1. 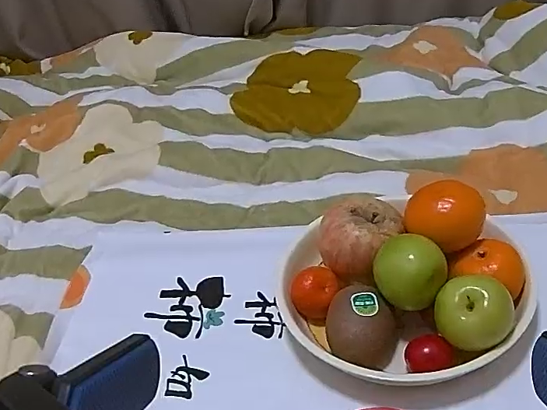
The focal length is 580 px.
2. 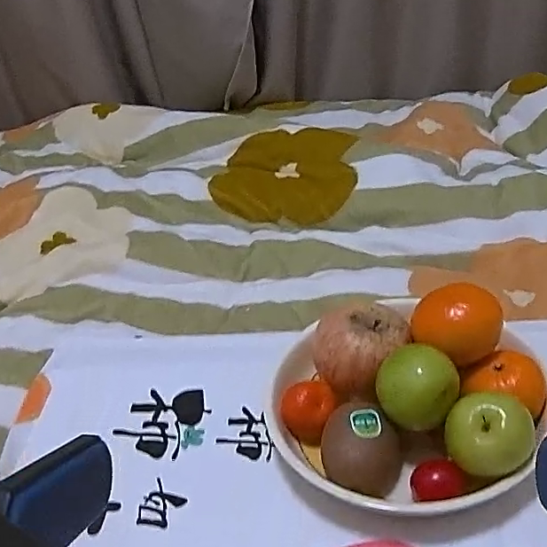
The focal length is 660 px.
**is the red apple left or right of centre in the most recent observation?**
Right.

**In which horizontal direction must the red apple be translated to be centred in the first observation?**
Left.

